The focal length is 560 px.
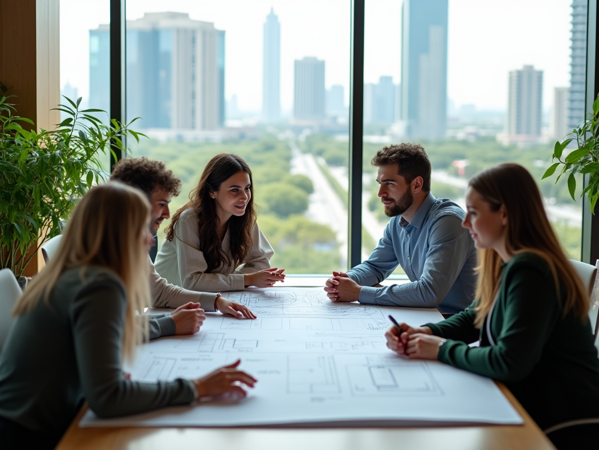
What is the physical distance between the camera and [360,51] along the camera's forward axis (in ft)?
11.0

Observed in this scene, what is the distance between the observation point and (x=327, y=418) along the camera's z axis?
3.98 ft

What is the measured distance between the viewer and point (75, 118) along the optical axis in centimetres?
269

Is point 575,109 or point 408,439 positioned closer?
point 408,439

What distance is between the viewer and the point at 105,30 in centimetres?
331

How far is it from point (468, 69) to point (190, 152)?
1863 mm

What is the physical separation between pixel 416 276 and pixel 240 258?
833mm

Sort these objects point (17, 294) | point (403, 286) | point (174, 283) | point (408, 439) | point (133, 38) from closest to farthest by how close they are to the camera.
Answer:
point (408, 439) → point (17, 294) → point (403, 286) → point (174, 283) → point (133, 38)

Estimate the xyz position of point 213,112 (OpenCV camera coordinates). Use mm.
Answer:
(-550, -723, 3617)

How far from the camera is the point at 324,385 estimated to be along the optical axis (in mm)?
1380

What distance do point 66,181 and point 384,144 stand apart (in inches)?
74.0

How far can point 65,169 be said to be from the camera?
8.28 feet

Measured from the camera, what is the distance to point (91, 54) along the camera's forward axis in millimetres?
3350

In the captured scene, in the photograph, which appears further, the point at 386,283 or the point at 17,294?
the point at 386,283

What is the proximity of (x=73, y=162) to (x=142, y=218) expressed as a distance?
138cm

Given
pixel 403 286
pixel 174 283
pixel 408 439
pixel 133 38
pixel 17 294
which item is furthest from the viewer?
pixel 133 38

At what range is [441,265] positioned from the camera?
2.28m

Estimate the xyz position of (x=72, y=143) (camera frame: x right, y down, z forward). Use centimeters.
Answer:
(-107, -39, 267)

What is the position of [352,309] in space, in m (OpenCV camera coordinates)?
(0.20, 0.32, 2.16)

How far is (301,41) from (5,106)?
172 cm

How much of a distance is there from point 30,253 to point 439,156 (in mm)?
2522

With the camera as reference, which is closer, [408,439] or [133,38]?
[408,439]

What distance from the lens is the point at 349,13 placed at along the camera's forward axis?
3395 mm
